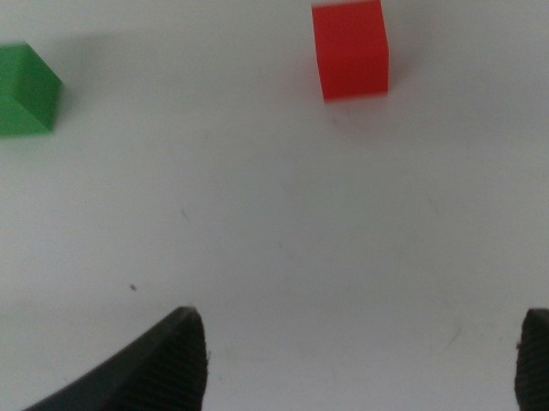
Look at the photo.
- How much should the hand move in the plane normal to the approach direction to point right at the green cube located at (12, 89)?
- Lining up the fingers on the green cube located at (12, 89) means moving them 23.4cm left and 2.0cm up.
- Is the green cube located at (12, 89) still farther away than 50cm along the line the tool tip is pointing? (yes/no)
- No.
- Fingertips: closer than 10cm to the red cube located at (352, 49)? (yes/no)
- No.
